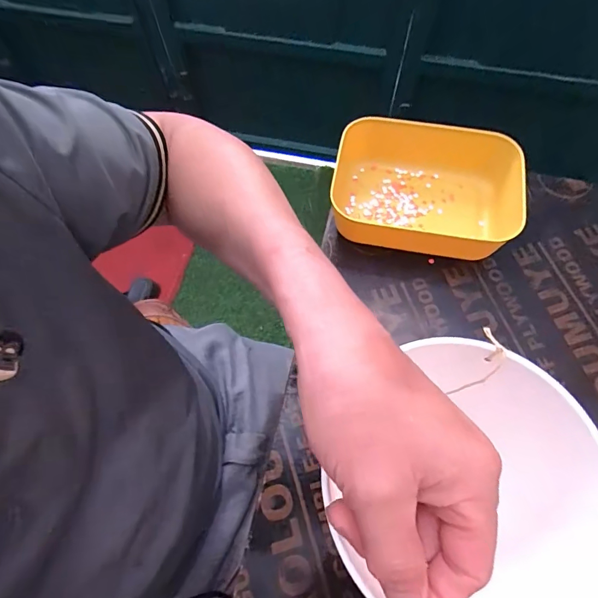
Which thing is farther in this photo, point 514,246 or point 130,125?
point 514,246

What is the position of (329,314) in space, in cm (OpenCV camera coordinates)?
(1.5, 0.7, 18.9)

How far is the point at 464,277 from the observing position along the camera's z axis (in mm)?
426

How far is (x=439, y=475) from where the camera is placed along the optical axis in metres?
0.17

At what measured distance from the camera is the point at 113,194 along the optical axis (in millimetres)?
273

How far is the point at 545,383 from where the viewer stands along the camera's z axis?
239 millimetres

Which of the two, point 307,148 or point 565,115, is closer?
point 565,115

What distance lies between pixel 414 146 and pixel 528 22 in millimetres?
932

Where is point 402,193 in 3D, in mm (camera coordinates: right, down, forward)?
(124, -127, 473)

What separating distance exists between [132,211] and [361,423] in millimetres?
225

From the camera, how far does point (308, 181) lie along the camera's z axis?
161.2 cm

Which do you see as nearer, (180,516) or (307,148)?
(180,516)

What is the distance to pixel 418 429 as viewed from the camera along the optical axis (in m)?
0.17

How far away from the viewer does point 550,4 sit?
1.00m

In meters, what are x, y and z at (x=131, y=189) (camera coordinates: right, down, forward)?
(-0.121, -0.079, 0.284)

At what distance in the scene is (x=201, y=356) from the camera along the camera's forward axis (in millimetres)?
571

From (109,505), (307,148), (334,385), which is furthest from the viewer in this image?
(307,148)

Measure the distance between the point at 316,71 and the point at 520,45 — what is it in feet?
1.89

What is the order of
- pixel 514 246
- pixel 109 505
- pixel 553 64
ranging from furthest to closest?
pixel 553 64 > pixel 514 246 > pixel 109 505

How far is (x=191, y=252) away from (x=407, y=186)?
1046 mm

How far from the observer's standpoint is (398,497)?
0.17 m

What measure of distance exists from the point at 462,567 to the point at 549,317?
0.31 meters

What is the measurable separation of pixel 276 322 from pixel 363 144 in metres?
0.84
